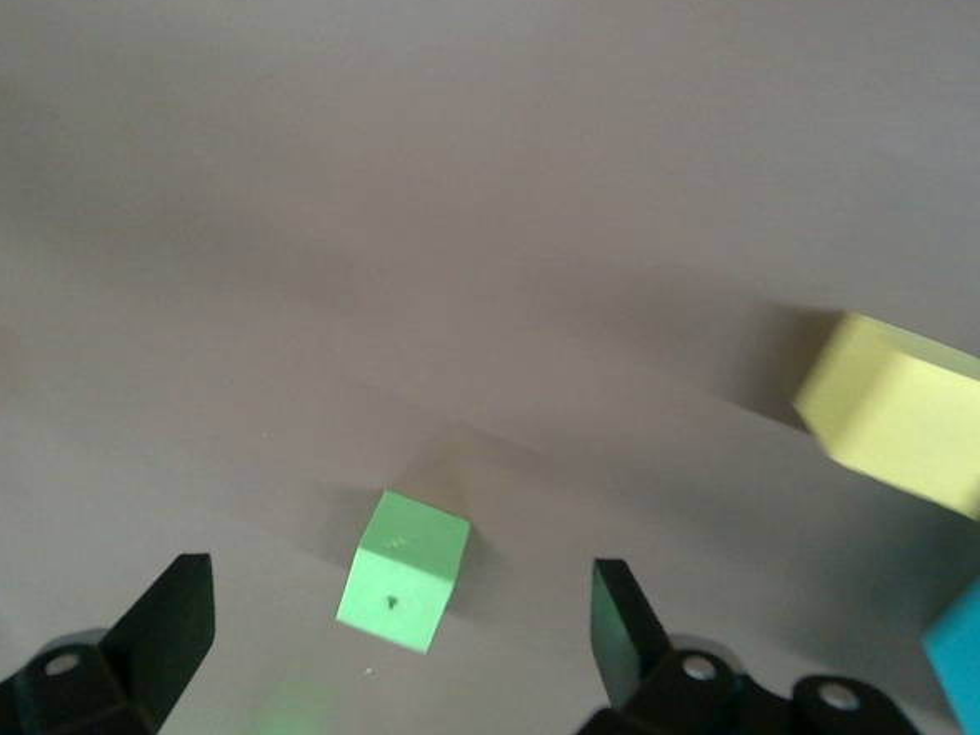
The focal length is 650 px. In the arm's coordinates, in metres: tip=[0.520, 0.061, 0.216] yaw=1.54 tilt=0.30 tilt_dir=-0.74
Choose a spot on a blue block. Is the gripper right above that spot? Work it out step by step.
Blue block: pixel (952, 642)
Spot straight below the gripper: (503, 314)
Offset right in the image ≈ 0.263 m
Offset up in the image ≈ -0.180 m
Image right, in the arm's axes = (cos(yaw), sin(yaw)) = (cos(1.54), sin(1.54)) = (0.031, 1.000)
Image up, in the arm's axes = (-sin(yaw), cos(yaw)) = (-1.000, 0.031)
Move = offset right × image right + offset up × image up = 0.263 × (0.031, 1.000) + (-0.180) × (-1.000, 0.031) = (0.188, 0.257) m
Target = tip + move = (0.520, 0.061) + (0.188, 0.257) = (0.708, 0.318) m
Distance to move = √(0.188² + 0.257²) = 0.318 m
Lined up (within 0.02 m)? 0.318 ≥ 0.02, so no
